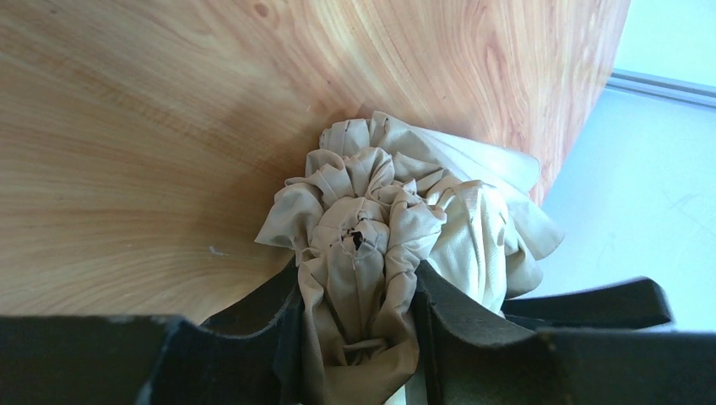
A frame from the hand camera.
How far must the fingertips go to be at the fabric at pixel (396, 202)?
My estimate: 3.5 centimetres.
